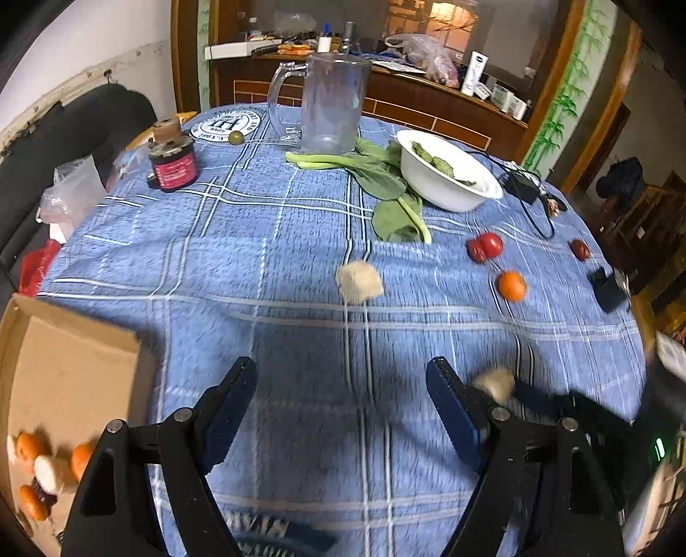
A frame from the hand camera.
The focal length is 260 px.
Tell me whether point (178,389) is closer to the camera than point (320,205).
Yes.

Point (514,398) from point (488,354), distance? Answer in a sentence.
Taking depth into account, point (514,398) and point (488,354) are 0.047 m apart.

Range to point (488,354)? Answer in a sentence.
The range from the camera to point (488,354) is 0.197 m.

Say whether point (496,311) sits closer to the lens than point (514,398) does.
No.

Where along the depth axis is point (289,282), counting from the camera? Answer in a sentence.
From where the picture was taken, point (289,282) is about 0.211 m away.

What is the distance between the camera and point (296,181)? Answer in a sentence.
Looking through the camera, point (296,181) is about 0.289 m away.

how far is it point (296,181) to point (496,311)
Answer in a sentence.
Measured in 3D, the distance from point (296,181) to point (496,311) is 0.259 m.

